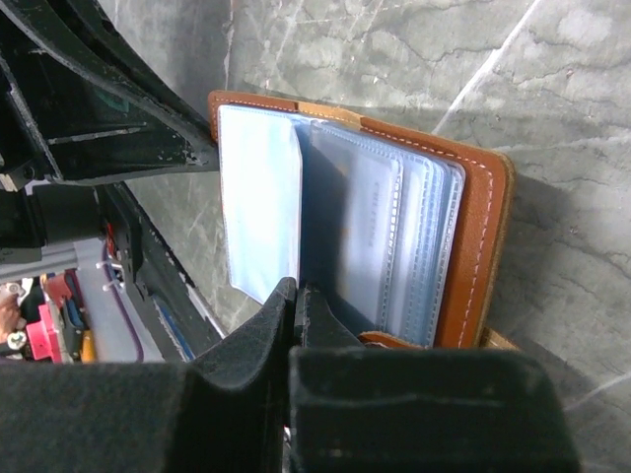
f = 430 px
Operator: From the camera's point of view, which is nearer: pixel [487, 216] or pixel [101, 160]?
A: pixel [101, 160] B: pixel [487, 216]
Robot: B: pixel [487, 216]
Operator: Estimate the distance from the camera to the card holder at [477, 245].
A: 108 millimetres B: 63 millimetres C: 36 millimetres D: 21 millimetres
Robot: A: 108 millimetres
Operator: With pixel [471, 380] as zero, what's the depth of pixel [265, 285]?
A: 273 millimetres B: 170 millimetres
Robot: B: 170 millimetres
Operator: How far into the scene is pixel [231, 157], counting from the camera?
A: 54 millimetres B: 382 millimetres C: 104 millimetres D: 199 millimetres
Robot: D: 199 millimetres
